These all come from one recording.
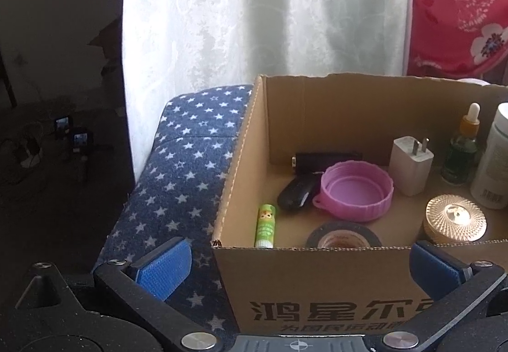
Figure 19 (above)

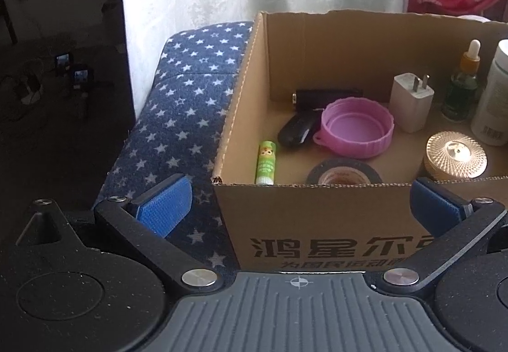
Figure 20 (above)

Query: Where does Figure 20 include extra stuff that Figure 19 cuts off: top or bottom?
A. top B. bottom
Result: B. bottom
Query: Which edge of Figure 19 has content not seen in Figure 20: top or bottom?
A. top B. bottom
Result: A. top
